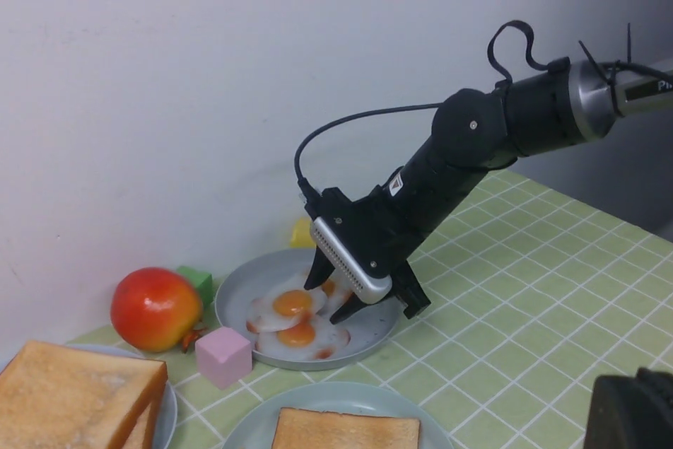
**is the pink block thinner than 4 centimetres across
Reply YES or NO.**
NO

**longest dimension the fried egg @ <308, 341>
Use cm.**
8.7 centimetres

